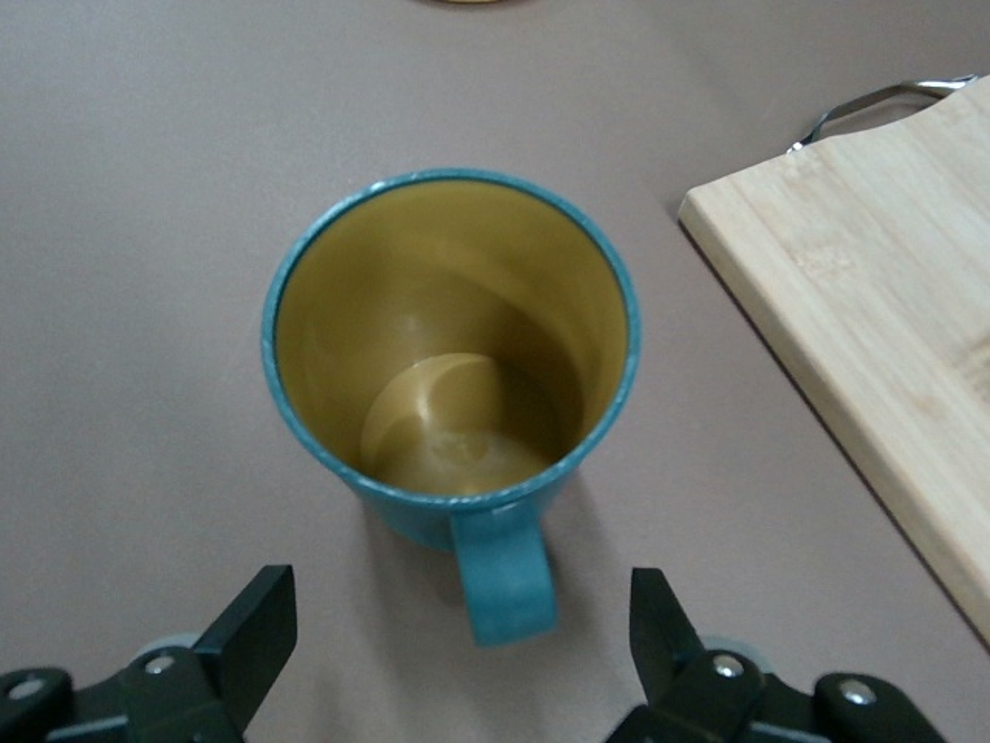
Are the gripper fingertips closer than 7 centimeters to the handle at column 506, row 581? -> yes
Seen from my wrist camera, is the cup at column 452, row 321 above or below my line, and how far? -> 7.8 centimeters up
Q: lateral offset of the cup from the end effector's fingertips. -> 0.6 centimeters left
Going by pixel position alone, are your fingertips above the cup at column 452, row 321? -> no
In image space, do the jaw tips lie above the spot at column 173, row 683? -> yes
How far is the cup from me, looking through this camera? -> 20.9 centimeters
